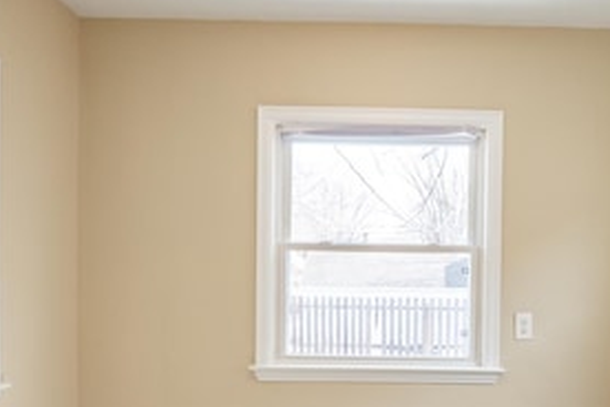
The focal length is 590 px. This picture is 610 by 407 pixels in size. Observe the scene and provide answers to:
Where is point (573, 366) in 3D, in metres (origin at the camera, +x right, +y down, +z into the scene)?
(1.33, 0.80, 2.70)

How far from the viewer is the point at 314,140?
3.02m

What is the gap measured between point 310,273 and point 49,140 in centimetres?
131

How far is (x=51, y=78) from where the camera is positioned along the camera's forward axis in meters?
2.90

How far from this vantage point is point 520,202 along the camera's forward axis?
9.27ft

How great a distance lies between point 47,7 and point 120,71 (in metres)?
0.38

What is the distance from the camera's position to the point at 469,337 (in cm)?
281

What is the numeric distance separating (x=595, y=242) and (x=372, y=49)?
1436 mm

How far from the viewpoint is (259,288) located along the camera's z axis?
2889mm

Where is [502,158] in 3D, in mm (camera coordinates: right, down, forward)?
(975, -210, 2853)

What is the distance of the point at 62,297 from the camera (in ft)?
9.47

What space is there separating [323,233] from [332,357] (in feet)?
2.03

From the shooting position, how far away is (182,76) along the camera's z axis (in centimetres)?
306

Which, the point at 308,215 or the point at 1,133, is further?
the point at 308,215

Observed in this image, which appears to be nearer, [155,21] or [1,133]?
[1,133]

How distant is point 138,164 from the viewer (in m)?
3.04

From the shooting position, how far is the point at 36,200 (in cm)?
273

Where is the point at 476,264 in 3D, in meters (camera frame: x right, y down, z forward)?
(0.86, 0.31, 2.84)

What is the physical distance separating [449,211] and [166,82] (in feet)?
4.94

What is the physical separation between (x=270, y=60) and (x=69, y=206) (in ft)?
3.89
